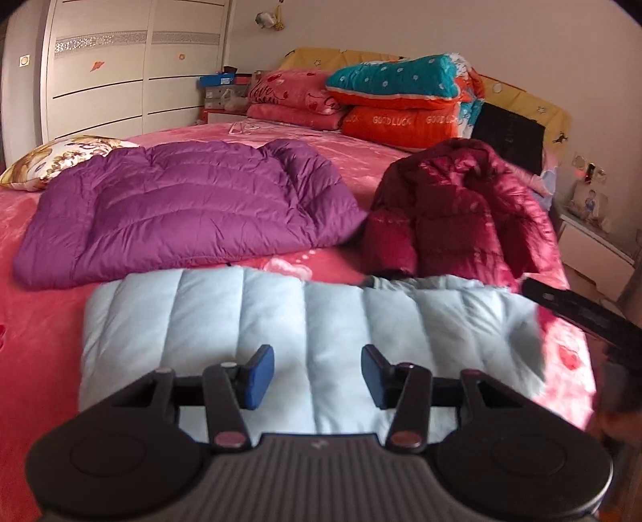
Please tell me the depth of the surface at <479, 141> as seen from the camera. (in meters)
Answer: 0.388 m
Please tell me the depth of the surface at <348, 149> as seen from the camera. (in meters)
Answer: 1.004 m
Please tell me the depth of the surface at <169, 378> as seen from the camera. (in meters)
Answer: 0.083 m
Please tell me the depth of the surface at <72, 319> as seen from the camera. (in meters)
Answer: 0.226 m
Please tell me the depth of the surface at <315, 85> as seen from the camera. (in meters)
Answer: 1.260 m
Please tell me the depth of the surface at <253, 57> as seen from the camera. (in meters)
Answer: 1.881 m
